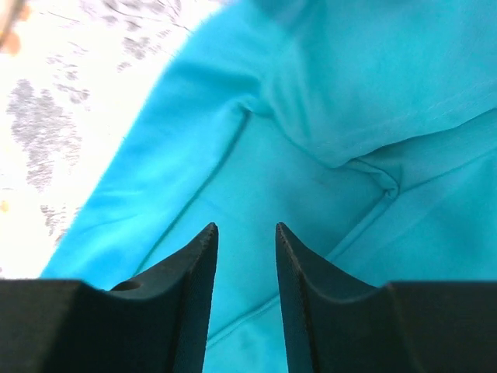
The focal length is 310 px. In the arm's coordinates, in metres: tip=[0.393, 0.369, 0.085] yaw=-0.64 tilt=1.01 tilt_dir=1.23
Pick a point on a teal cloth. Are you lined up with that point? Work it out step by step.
Teal cloth: at (337, 120)
Spot straight below the gripper: (283, 224)
Error right in the image ≈ 0.037 m
Error up in the image ≈ 0.062 m
Image right, in the arm's axes = (cos(yaw), sin(yaw)) = (cos(-0.64), sin(-0.64)) = (0.802, -0.597)
Image up, in the arm's axes = (-sin(yaw), cos(yaw)) = (0.597, 0.802)
Move = error right × image right + error up × image up = 0.037 × (0.802, -0.597) + 0.062 × (0.597, 0.802) = (0.067, 0.028) m
New position = tip + move = (0.393, 0.369) + (0.067, 0.028) = (0.460, 0.397) m
Distance to move = √(0.067² + 0.028²) = 0.073 m
Lined up (within 0.02 m)? 0.073 ≥ 0.02, so no
